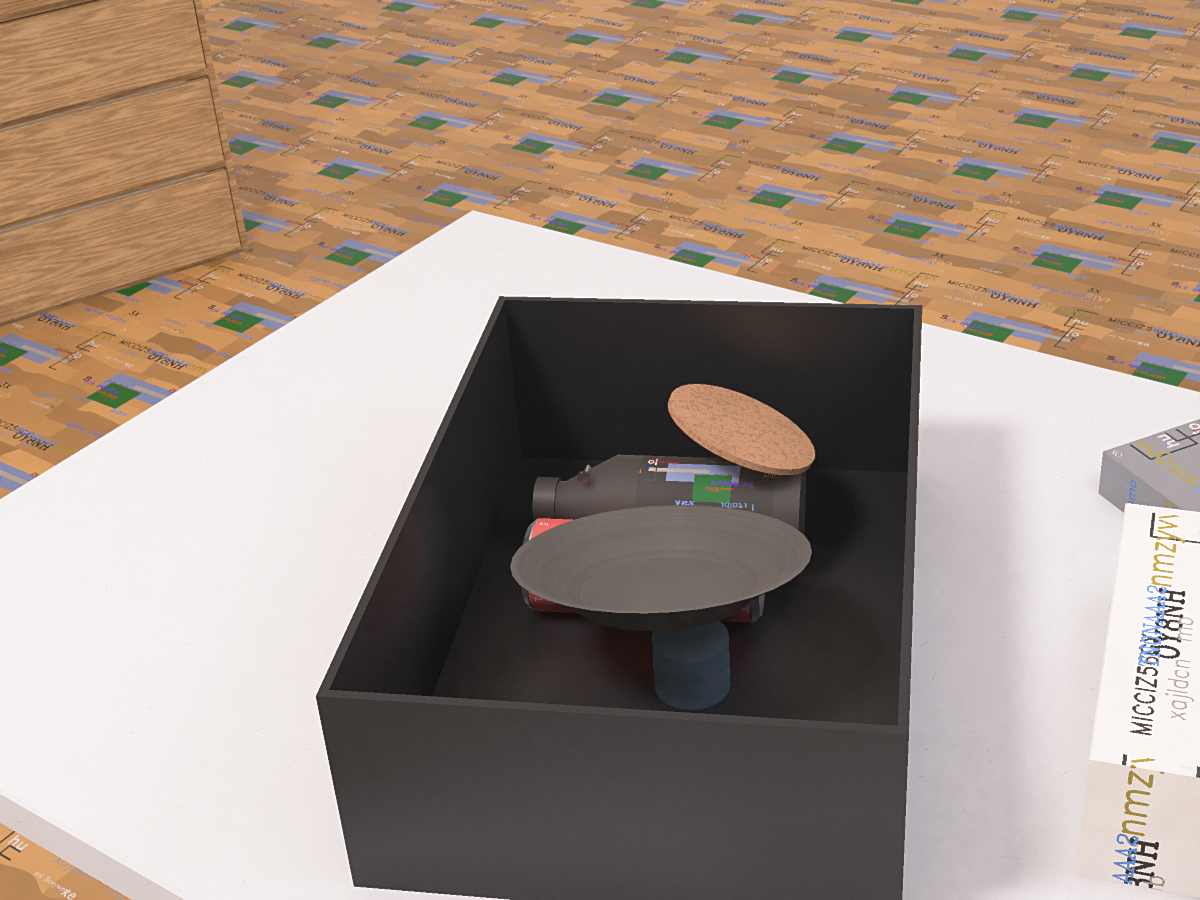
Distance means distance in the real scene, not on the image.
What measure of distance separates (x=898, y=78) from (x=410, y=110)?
947 mm

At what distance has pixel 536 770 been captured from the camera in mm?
777

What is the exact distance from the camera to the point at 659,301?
42.08 inches

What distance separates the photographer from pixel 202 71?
2.729m

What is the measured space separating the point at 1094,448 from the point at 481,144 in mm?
2246

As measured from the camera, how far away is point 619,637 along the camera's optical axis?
0.982 m

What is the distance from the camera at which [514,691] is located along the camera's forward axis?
3.114 feet

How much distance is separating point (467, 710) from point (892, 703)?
264mm

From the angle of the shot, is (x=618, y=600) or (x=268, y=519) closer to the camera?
(x=618, y=600)

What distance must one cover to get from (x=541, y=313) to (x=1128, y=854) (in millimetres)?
482

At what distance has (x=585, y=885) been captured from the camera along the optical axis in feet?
2.666

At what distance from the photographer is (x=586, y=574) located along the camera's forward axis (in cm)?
93.8

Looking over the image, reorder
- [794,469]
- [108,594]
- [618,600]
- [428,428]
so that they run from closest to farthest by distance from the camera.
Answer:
[618,600] → [794,469] → [108,594] → [428,428]

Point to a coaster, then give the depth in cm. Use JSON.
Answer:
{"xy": [741, 429], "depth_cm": 101.0}

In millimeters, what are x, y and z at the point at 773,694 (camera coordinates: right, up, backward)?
(93, -131, -933)

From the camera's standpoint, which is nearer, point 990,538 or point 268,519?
point 990,538

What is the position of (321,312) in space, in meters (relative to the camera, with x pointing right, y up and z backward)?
(-0.215, 0.106, -1.346)

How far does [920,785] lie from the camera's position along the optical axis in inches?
34.35
